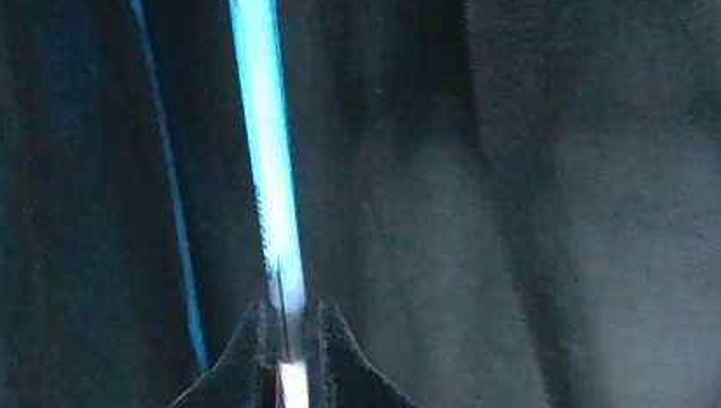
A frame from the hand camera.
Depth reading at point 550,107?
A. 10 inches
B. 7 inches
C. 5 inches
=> B
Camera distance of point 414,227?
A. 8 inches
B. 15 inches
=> A
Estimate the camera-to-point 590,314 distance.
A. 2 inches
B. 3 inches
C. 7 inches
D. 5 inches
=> C
